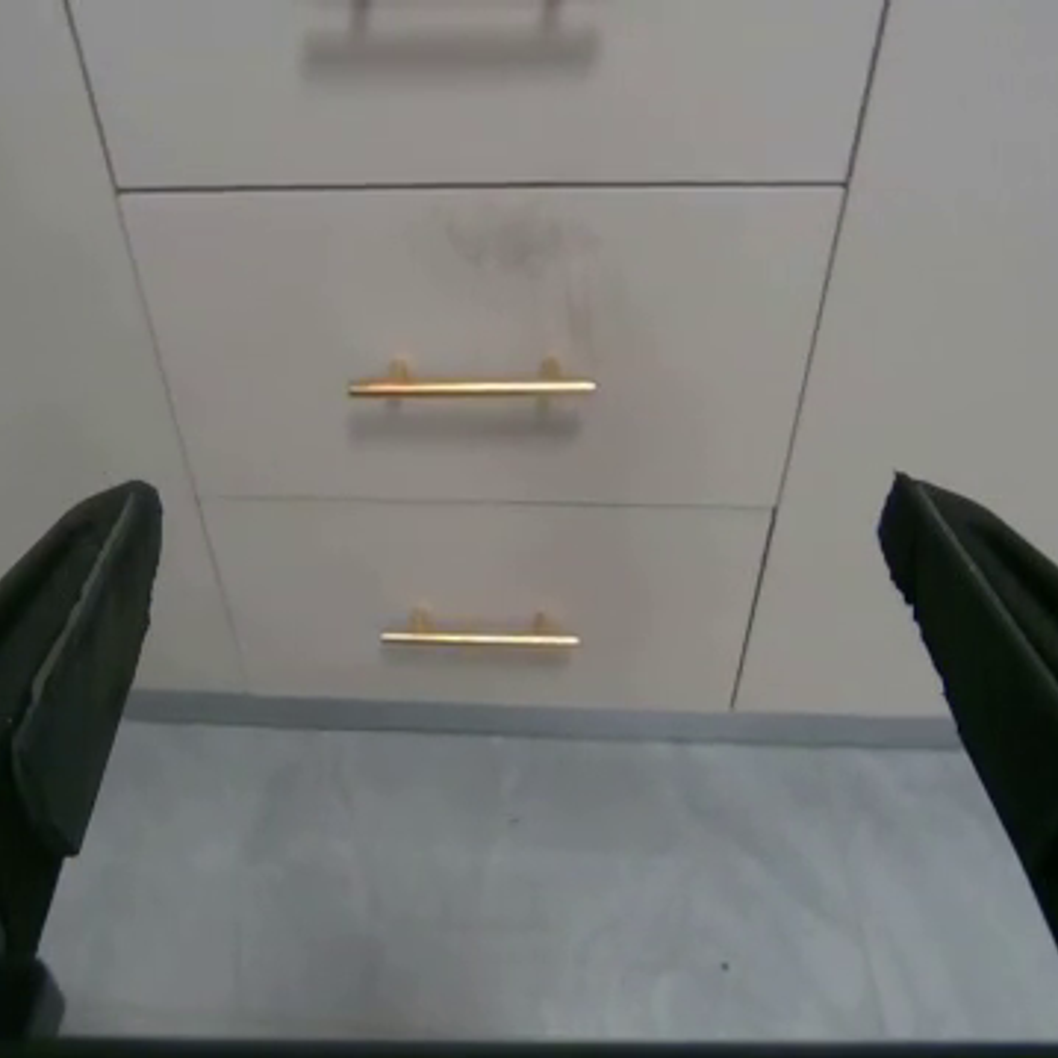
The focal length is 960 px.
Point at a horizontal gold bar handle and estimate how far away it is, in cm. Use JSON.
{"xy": [431, 638], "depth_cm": 70.5}
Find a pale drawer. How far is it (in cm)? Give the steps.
Position in the image: (632, 576)
Edge pixels: (228, 596), (747, 611)
Span in the image = sqrt((747 - 228)^2 + (611 - 596)^2) = 519 px
Real span: about 38.6 cm
Depth = focal length * real span / span in the image = 960 * 38.6 / 519 = 71.4 cm
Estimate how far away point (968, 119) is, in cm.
46.4
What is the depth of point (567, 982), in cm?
71.6
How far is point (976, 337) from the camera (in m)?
0.537
